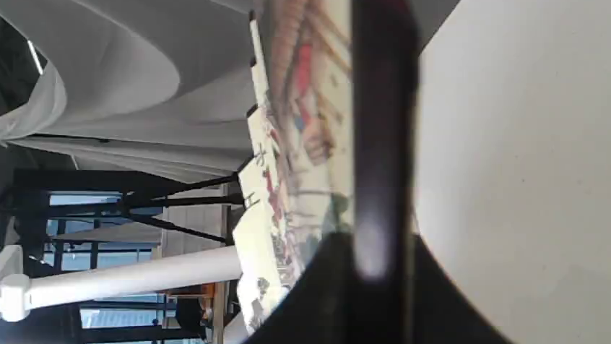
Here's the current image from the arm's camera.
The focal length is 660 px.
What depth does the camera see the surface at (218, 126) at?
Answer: 2.81m
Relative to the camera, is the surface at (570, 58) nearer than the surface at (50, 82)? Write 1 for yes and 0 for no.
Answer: 1
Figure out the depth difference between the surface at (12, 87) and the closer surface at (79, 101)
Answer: 1.98m
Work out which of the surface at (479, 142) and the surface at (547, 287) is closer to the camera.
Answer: the surface at (547, 287)
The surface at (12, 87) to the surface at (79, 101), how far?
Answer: 2.28m
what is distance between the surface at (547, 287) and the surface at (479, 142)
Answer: 0.12m
